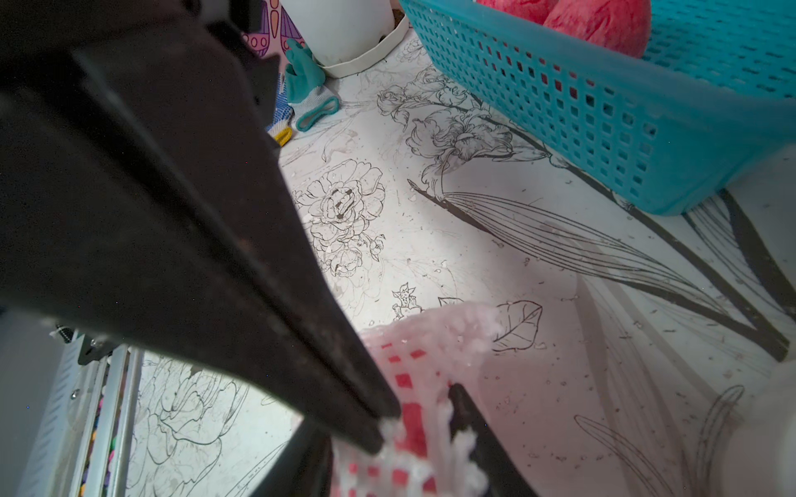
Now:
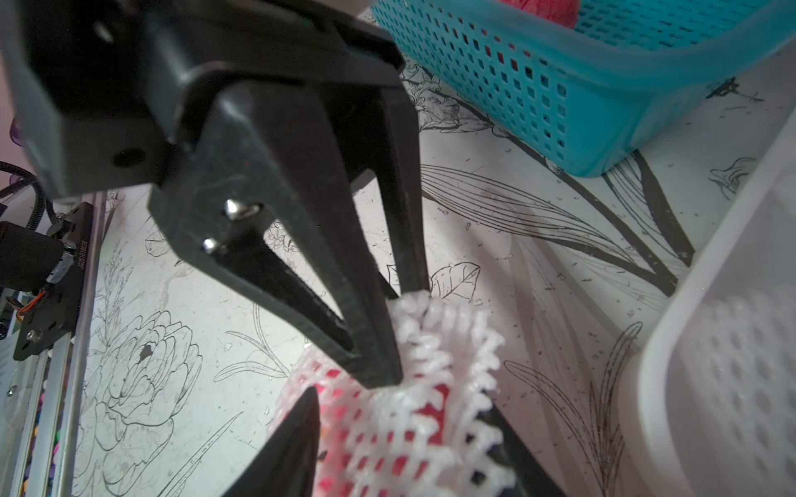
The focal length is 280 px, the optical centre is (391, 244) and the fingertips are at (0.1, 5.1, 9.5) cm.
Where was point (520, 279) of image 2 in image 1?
[589, 324]
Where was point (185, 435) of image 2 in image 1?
[233, 457]
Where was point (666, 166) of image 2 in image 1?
[760, 206]
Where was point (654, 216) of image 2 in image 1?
[750, 262]
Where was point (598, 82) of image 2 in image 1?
[699, 125]
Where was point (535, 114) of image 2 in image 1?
[609, 149]
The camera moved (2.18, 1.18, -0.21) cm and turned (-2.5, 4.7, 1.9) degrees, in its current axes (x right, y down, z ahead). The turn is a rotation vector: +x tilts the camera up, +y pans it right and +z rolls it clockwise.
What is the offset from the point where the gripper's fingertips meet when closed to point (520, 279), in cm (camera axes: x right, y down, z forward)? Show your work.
In image 1: (589, 324)
Lens distortion: small
Corrected for the turn = (589, 324) rotated by (2.5, -4.7, -1.9) degrees = (557, 301)
Parallax in x = 557 - 520 = 37 px
Pixels from centre = 557 - 391 = 166 px
Depth = (focal length · move right - pixels from centre · move ahead) / parallax = (280 · 2.18 - 166 · (-0.21)) / 37 = (610.4 - (-34.86)) / 37 = 645.26 / 37 = 17.4 cm
Right of the camera ≈ 8.0 cm
Down from the camera ≈ 2.0 cm
From the fingertips = (right, down, depth) - fingertips = (8.0, 2.0, 17.4) - (0.1, 5.1, 9.5) = (7.9, -3.1, 7.9) cm
Between the fingers? no
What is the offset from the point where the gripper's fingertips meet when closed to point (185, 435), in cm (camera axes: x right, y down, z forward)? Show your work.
In image 1: (233, 457)
Lens distortion: small
Corrected for the turn = (233, 457) rotated by (2.5, -4.7, -1.9) degrees = (214, 454)
Parallax in x = 214 - 185 = 29 px
Pixels from centre = 214 - 391 = -177 px
Depth = (focal length · move right - pixels from centre · move ahead) / parallax = (280 · 2.18 - (-177) · (-0.21)) / 29 = (610.4 - 37.17) / 29 = 573.23 / 29 = 19.8 cm
Right of the camera ≈ -14.5 cm
Down from the camera ≈ 12.6 cm
From the fingertips = (right, down, depth) - fingertips = (-14.5, 12.6, 19.8) - (0.1, 5.1, 9.5) = (-14.6, 7.5, 10.3) cm
Between the fingers? no
